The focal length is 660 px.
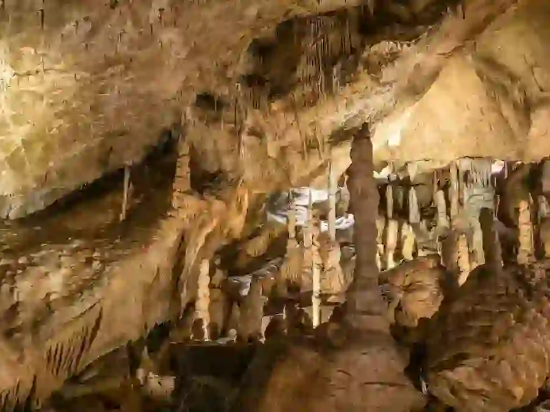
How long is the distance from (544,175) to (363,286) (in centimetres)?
498

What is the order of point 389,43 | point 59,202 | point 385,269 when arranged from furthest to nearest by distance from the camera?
point 385,269
point 59,202
point 389,43

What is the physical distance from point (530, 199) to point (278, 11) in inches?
170

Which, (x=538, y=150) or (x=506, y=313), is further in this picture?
(x=538, y=150)

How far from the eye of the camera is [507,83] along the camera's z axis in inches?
321

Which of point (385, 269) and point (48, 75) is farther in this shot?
point (385, 269)

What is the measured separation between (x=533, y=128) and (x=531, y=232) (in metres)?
1.49

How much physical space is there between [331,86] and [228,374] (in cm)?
319

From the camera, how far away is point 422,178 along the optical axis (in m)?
11.1

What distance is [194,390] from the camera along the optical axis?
632 cm

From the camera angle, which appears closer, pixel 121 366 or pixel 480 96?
pixel 121 366

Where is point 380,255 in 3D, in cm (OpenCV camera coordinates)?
(155, 72, 963)

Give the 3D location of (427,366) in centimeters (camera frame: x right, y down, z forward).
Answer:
(119, 126, 512)

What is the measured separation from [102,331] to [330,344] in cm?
289

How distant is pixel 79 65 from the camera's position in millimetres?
6044

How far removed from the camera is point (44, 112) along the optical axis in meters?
6.63

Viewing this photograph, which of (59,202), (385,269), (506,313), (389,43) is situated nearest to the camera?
(506,313)

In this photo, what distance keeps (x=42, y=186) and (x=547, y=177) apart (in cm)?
621

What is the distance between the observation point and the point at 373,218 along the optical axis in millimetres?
4712

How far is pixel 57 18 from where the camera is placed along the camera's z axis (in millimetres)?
5264

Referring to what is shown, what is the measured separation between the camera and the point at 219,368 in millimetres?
6872

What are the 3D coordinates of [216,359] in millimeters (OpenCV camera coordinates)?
(-614, 1605, 6956)

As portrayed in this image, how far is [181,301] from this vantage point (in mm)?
7884
